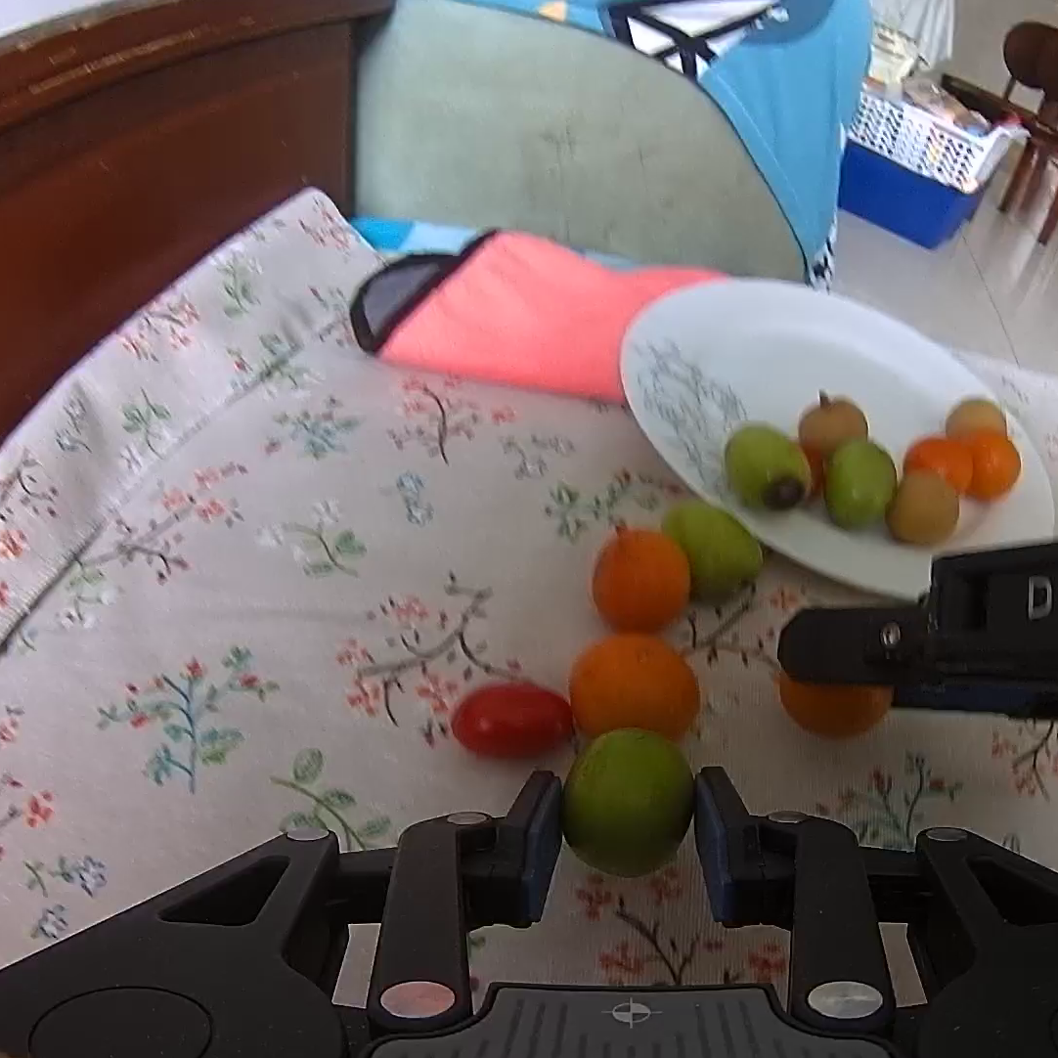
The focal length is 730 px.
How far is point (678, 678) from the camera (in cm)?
18.9
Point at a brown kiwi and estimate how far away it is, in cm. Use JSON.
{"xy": [923, 515], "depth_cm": 25.5}
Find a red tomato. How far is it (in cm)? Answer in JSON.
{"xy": [515, 719], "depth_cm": 18.2}
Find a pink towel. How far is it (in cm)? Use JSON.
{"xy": [526, 312], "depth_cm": 30.0}
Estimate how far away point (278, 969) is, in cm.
6.1
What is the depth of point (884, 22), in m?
1.635
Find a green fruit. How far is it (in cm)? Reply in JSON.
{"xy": [630, 784], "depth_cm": 13.4}
